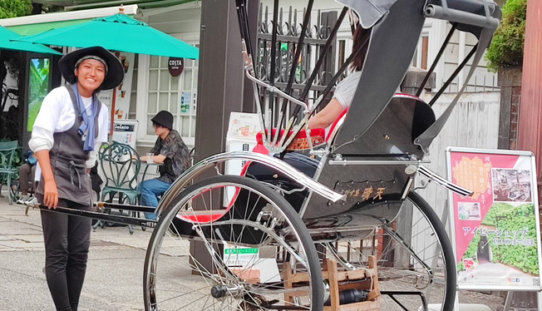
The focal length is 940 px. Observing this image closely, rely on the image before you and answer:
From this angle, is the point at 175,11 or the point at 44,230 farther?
the point at 175,11

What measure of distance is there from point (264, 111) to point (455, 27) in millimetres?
1104

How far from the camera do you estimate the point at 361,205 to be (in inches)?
185

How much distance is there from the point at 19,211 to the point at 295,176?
26.8ft

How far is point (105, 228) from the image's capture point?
10.7m

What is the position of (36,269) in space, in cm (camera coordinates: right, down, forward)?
(-195, 95, 780)

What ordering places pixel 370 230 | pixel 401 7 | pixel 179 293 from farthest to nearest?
1. pixel 179 293
2. pixel 370 230
3. pixel 401 7

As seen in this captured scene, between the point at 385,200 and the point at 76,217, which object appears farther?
the point at 76,217

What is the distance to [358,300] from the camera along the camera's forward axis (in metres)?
4.80

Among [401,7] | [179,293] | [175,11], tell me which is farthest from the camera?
[175,11]

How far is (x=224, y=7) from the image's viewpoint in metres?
7.60

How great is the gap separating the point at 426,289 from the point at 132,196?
5.04 meters

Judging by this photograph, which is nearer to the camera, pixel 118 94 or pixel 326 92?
pixel 326 92

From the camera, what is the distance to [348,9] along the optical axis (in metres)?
4.73

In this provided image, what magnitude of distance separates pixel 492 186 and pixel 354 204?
6.55ft

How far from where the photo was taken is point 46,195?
17.5 ft

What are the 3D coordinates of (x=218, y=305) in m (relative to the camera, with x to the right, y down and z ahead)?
(-0.38, 1.09, 6.85)

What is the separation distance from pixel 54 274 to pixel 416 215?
3453mm

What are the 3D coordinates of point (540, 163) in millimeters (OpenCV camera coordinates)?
(1902, 57, 6744)

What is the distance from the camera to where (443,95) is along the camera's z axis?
8773 millimetres

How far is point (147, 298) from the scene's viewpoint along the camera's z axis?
15.6ft

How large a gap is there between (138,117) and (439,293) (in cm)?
758

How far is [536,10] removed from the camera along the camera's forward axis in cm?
664
